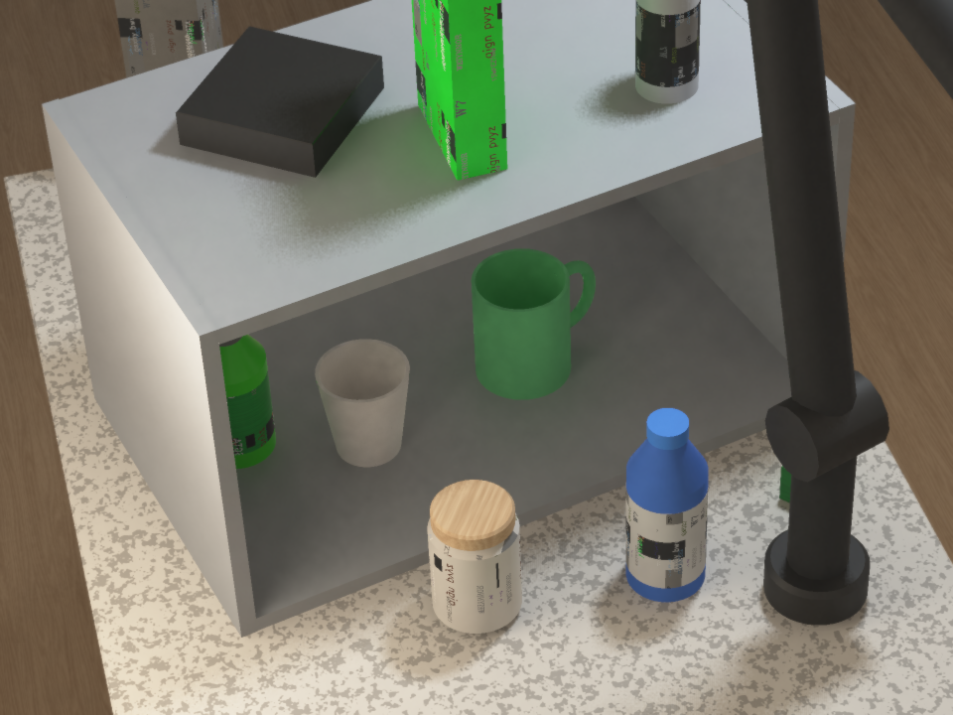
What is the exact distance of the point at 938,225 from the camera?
11.831 ft

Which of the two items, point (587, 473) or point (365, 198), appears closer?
point (365, 198)

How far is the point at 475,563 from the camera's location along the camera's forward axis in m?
1.888

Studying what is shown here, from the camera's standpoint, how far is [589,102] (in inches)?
76.12

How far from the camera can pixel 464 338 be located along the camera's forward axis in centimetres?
217.2

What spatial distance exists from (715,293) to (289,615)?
48.1cm

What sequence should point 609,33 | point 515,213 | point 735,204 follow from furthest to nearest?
point 735,204 → point 609,33 → point 515,213

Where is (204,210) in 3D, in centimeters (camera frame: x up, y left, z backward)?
(10.3, 19.0, -185.5)

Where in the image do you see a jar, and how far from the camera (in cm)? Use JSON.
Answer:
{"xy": [475, 556], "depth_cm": 188.6}

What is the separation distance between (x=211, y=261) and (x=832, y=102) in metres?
0.469

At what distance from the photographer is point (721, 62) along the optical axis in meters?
1.966

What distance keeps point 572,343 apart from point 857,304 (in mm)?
1395

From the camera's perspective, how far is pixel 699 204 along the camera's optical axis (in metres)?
2.188

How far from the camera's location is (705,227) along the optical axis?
86.36 inches

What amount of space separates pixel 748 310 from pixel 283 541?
443 millimetres

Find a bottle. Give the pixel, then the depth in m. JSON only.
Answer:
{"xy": [666, 511], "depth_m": 1.898}

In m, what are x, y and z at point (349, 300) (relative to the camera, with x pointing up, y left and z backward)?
(0.048, 0.106, -2.213)

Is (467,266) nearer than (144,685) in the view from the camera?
No

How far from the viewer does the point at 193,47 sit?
2238mm
